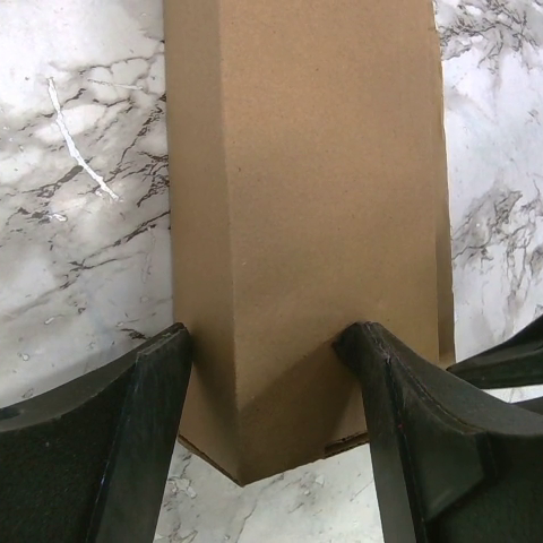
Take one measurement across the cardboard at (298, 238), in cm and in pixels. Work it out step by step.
Actual size ~ 10.6 cm
Endpoints: (174, 243), (448, 233)
Apparent size = sqrt((448 - 174)**2 + (243 - 233)**2) = 274 px
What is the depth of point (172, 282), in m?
0.165
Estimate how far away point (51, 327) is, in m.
0.142
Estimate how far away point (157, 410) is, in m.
0.110
